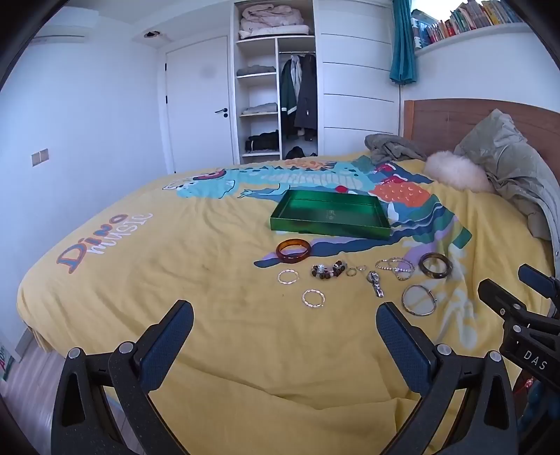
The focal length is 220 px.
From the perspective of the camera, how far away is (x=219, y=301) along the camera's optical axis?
0.350 m

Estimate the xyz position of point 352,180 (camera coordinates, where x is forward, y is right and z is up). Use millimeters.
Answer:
(899, 300, 260)

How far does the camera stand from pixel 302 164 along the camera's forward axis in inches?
47.58

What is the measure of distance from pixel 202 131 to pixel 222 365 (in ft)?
8.391

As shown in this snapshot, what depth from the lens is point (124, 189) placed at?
1.687 meters

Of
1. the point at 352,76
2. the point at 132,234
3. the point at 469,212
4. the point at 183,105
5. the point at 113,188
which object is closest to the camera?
the point at 469,212

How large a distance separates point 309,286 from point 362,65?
6.174 feet

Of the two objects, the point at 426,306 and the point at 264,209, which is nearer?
the point at 426,306

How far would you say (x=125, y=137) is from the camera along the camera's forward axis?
5.135 ft

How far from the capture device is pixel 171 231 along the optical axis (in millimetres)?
561

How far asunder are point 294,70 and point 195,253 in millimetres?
1838

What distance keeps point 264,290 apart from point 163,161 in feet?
8.789

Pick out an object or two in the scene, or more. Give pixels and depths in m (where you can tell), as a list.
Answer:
- watch [375,282]: 0.369 m
- dark bangle [435,265]
- large silver hoop [419,300]
- amber bangle [293,250]
- beaded bracelet [328,270]
- white door [198,102]: 1.987 m

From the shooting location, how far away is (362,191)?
72.8cm

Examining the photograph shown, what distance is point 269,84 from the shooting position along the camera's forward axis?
6.101ft

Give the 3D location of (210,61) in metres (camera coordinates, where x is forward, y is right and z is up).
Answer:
(1.722, -0.847, 2.014)

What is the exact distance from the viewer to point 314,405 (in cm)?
20.3

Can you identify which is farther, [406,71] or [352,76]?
[352,76]
